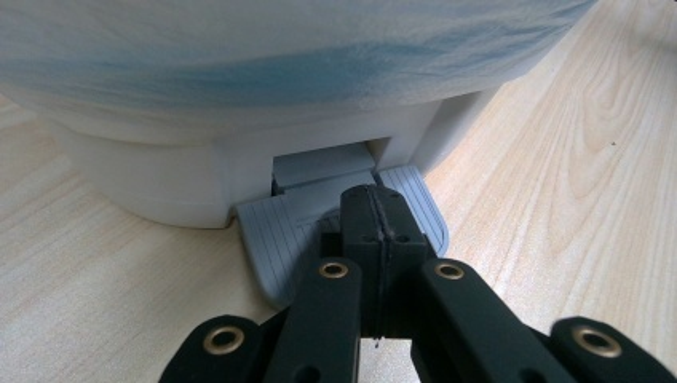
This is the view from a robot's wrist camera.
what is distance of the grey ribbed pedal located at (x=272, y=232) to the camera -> 96 millimeters.
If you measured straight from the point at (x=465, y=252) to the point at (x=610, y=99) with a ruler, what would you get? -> 178 millimeters.
